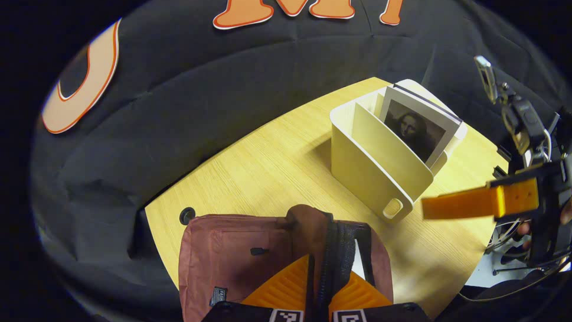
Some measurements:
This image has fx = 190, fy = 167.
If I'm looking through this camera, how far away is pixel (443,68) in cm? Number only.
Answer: 54.7
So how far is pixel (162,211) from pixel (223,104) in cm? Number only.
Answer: 37.8
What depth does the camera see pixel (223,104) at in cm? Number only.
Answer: 40.1
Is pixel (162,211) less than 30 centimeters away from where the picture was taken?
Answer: Nope.
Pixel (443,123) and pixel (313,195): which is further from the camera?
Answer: pixel (313,195)
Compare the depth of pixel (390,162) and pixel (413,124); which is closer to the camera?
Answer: pixel (413,124)
